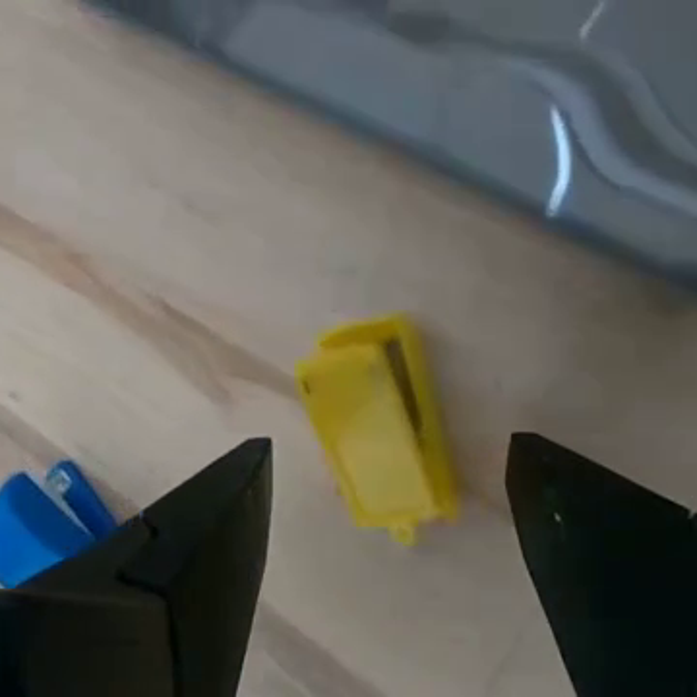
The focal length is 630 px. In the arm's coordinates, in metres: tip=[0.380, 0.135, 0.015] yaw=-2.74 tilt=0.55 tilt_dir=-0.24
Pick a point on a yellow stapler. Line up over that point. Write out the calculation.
Yellow stapler: at (380, 421)
Spot straight below the gripper: (388, 459)
Offset right in the image: about 0.000 m
Offset up in the image: about 0.009 m
Image right, in the arm's axes = (cos(yaw), sin(yaw)) = (cos(-2.74), sin(-2.74)) = (-0.920, -0.391)
Image up, in the arm's axes = (-sin(yaw), cos(yaw)) = (0.391, -0.920)
Move = offset right * image right + offset up * image up = 0.000 * (-0.920, -0.391) + 0.009 * (0.391, -0.920) = (0.004, -0.008) m
Goal = tip + move = (0.380, 0.135) + (0.004, -0.008) = (0.384, 0.127) m
Distance to move = sqrt(0.004^2 + (-0.008)^2) = 0.009 m
Lined up before the move (within 0.02 m)? 0.009 < 0.02, so yes
